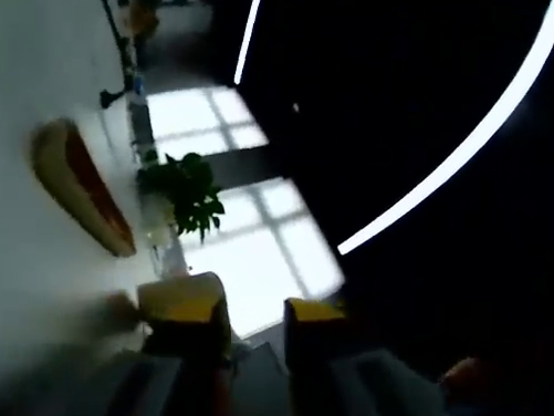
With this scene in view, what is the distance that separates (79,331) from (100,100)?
0.376 metres

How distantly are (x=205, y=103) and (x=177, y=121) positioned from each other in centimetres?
68.2

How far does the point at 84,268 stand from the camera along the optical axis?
139mm

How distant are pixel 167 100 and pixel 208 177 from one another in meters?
3.380

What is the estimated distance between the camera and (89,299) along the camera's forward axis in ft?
0.417

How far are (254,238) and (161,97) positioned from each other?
2.929 metres

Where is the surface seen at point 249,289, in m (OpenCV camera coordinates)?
(-0.298, 0.917, 2.490)

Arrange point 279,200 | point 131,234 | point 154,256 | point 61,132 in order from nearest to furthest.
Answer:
1. point 61,132
2. point 131,234
3. point 154,256
4. point 279,200

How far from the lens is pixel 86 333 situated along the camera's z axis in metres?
0.100

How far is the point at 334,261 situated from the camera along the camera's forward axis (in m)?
3.065

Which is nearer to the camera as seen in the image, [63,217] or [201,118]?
[63,217]

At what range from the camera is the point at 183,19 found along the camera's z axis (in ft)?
10.419

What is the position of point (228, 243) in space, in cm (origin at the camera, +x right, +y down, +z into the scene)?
(-56.5, 42.4, 265.6)

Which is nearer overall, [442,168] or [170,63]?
[442,168]

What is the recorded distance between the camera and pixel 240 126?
11.973 feet

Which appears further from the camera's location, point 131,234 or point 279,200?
point 279,200

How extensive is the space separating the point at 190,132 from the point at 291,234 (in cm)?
213.1

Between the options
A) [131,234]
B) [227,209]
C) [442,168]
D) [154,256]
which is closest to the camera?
[131,234]

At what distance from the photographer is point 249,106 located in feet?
13.006

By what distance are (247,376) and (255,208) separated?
204.2 centimetres

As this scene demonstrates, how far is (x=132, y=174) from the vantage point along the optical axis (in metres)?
0.705

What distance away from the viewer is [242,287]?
2478mm

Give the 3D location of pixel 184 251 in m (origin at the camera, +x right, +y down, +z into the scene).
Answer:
(-1.030, 0.499, 2.420)
